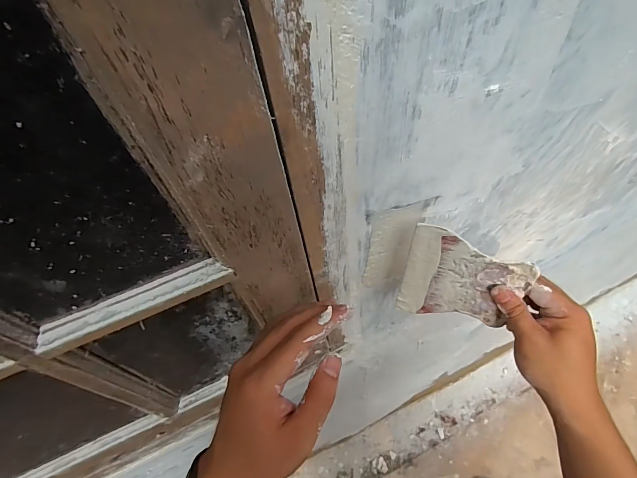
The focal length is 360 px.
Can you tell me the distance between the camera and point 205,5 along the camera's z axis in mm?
145

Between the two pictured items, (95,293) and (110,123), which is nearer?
(110,123)

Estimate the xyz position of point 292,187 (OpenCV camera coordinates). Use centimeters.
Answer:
(-1.7, -3.4, 24.2)

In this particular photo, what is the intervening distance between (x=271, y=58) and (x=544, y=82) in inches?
8.30

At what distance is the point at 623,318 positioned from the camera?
1279 mm

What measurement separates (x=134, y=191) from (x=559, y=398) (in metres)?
0.335

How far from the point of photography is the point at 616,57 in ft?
0.893

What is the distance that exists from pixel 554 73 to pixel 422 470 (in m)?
1.184

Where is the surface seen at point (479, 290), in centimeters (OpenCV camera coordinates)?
(14.7, 4.7, 32.3)

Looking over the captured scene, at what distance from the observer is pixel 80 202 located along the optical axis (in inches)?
7.94

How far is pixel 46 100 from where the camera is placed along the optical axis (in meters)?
0.159

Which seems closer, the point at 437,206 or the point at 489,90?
the point at 489,90

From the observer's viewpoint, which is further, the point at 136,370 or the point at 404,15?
the point at 136,370

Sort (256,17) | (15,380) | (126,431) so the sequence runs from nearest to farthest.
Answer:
1. (256,17)
2. (15,380)
3. (126,431)

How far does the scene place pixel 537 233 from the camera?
506 millimetres

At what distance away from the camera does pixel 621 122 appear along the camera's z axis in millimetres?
362

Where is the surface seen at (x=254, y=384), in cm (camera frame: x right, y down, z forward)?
(-3.8, 8.7, 21.7)

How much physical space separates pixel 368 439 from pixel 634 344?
100.7 centimetres

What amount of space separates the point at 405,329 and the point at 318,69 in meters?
0.465

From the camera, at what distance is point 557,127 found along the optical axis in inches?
12.50

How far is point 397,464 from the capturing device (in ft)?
3.634

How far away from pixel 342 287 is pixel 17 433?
1.094ft

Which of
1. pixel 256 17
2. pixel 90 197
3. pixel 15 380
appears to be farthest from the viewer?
pixel 15 380
